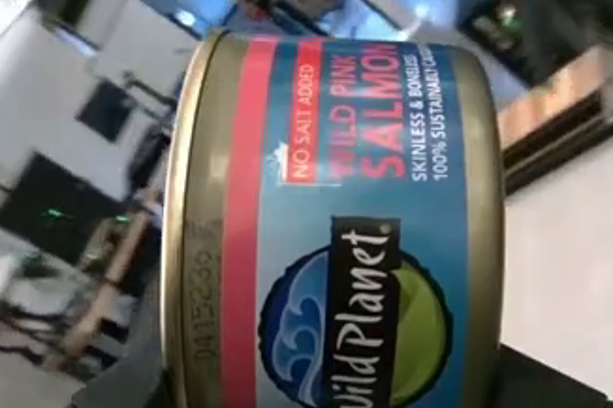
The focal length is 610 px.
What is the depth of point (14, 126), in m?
4.183
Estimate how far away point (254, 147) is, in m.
0.083
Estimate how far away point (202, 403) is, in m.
0.086
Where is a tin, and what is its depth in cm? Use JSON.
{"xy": [333, 266], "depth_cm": 8.0}
